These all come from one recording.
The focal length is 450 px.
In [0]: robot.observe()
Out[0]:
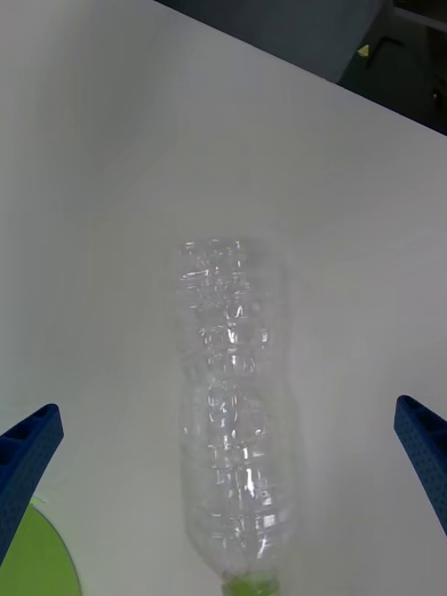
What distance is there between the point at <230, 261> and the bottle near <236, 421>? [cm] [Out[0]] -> Roughly 10.1 cm
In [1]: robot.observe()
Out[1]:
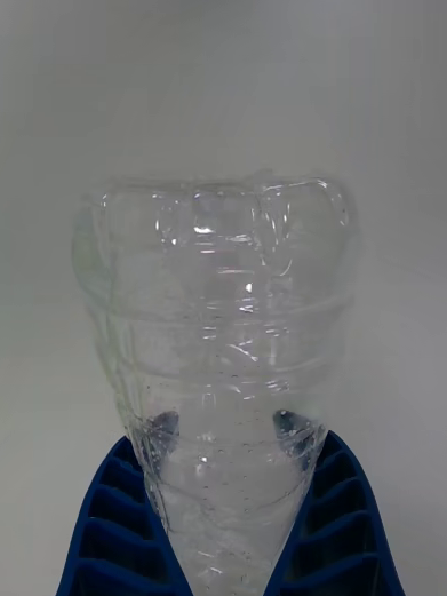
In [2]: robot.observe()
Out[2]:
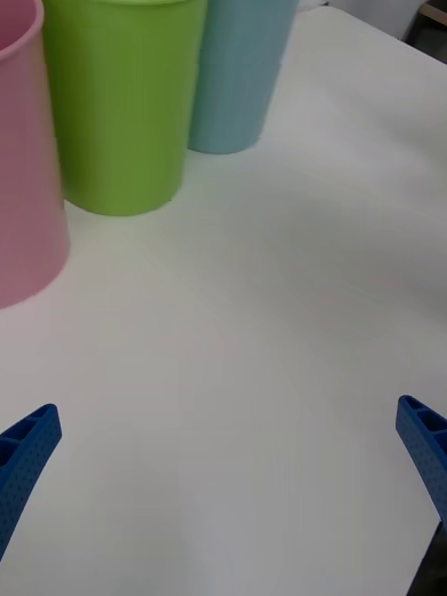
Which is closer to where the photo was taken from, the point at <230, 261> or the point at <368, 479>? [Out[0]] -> The point at <368, 479>
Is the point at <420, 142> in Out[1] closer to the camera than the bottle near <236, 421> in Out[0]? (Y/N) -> Y
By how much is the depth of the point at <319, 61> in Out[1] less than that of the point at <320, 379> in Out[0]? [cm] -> 5.8 cm
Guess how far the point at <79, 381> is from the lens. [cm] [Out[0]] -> Roughly 35.8 cm
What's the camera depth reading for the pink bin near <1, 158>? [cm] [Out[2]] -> Roughly 29.3 cm
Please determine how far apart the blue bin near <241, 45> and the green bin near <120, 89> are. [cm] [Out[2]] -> Roughly 16.5 cm
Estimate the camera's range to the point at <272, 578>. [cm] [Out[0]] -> Roughly 24.4 cm
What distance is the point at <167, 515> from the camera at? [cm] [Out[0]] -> Roughly 31.6 cm
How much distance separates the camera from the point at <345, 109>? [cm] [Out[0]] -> Roughly 23.7 cm
